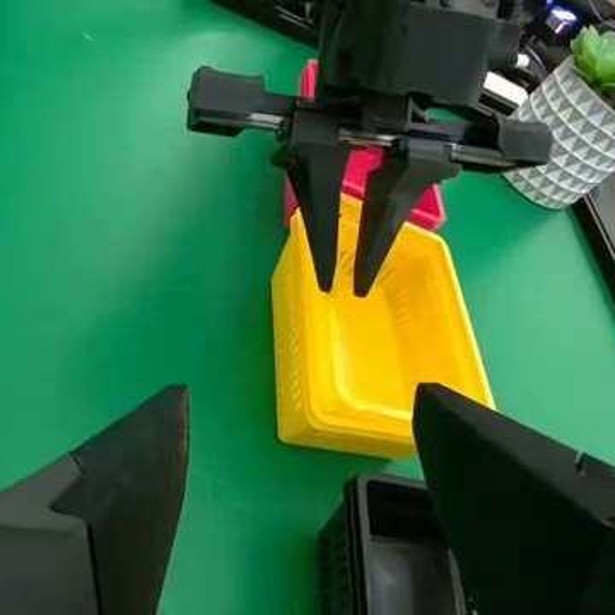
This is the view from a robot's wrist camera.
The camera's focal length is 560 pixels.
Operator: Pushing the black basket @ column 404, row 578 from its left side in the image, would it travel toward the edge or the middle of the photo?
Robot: the edge
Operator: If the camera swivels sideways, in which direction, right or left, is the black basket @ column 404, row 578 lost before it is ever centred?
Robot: left
